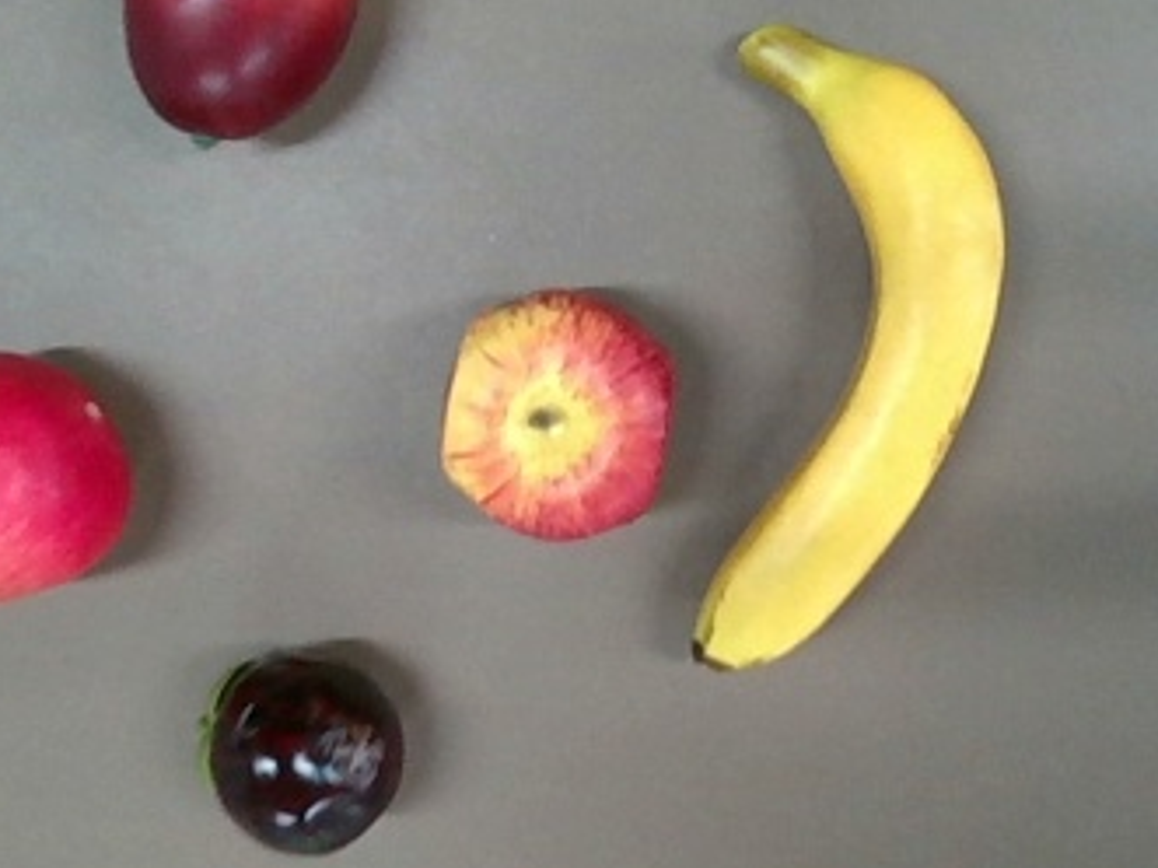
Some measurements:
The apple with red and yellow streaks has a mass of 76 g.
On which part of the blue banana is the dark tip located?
The banana is yellow rather than blue, and its dark tip is at the lower end.
check: width of the dark plum at column 309, row 754 < 30mm?
no
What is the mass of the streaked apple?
The streaked apple has a mass of 76 g.
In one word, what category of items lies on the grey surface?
Fruit
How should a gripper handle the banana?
It should grasp the banana gently around the middle of its curve to avoid bruising it.
